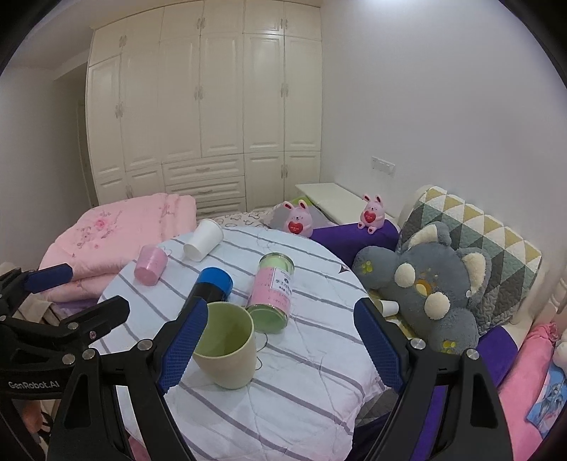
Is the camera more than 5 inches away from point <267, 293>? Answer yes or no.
yes
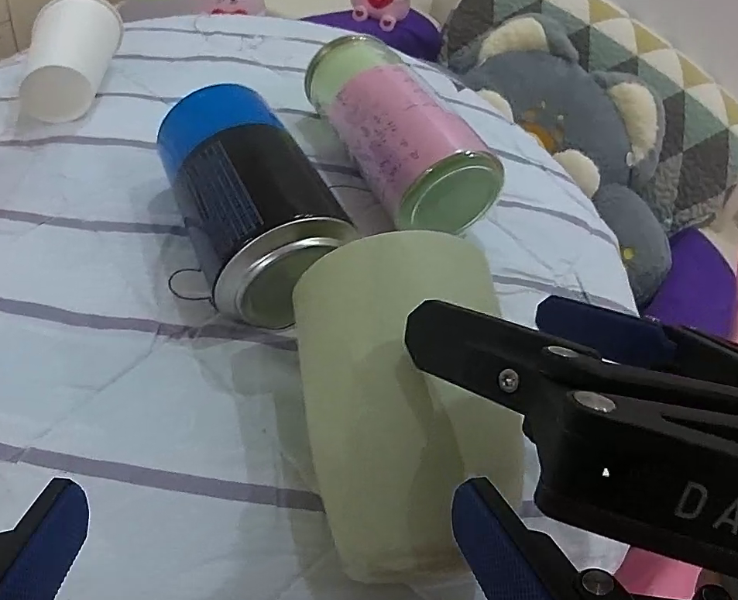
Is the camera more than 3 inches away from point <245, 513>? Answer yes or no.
yes
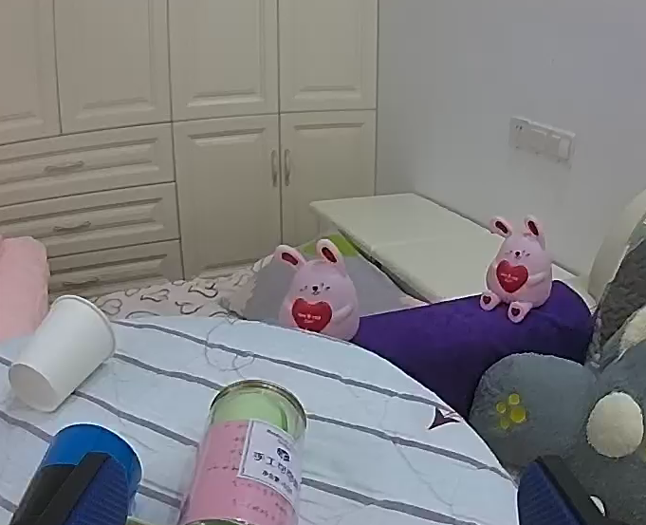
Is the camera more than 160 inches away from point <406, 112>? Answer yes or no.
no
